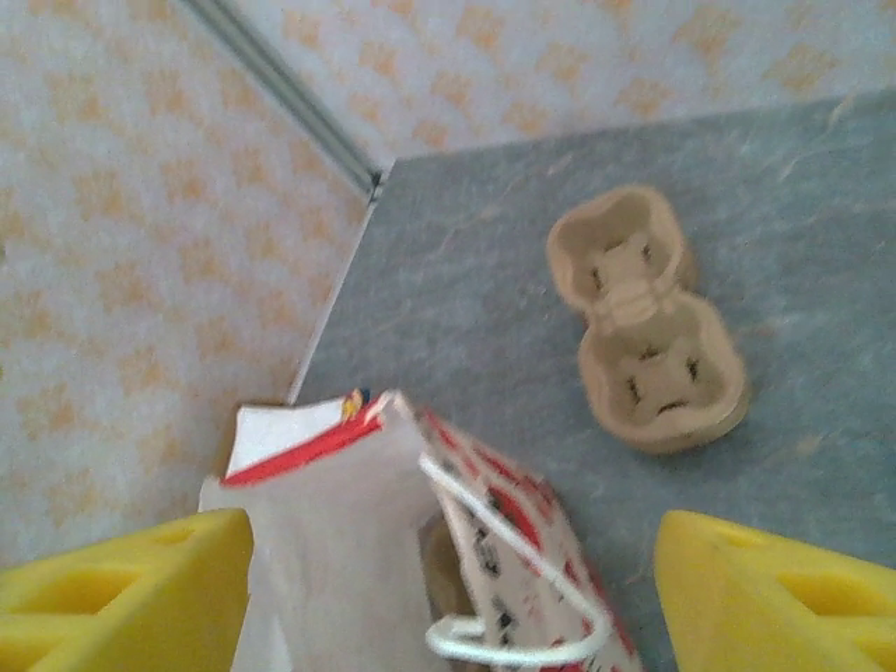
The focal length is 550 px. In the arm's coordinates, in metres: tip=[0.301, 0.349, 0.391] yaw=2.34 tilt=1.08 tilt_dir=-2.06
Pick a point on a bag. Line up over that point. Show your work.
Bag: at (343, 504)
Going straight down, the gripper lands at: (730, 629)
Gap right in the picture ≈ -0.207 m
Gap up in the picture ≈ 0.075 m
Picture right, in the arm's axes = (cos(yaw), sin(yaw)) = (cos(2.34), sin(2.34)) = (-0.696, 0.718)
Picture up, in the arm's axes = (-sin(yaw), cos(yaw)) = (-0.718, -0.696)
Move = gap right × picture right + gap up × picture up = -0.207 × (-0.696, 0.718) + 0.075 × (-0.718, -0.696) = (0.090, -0.201) m
New position = tip + move = (0.301, 0.349) + (0.090, -0.201) = (0.391, 0.148) m
Distance to move = √(0.090² + (-0.201)²) = 0.220 m
Lined up before the move (within 0.02 m)? 0.220 ≥ 0.02, so no
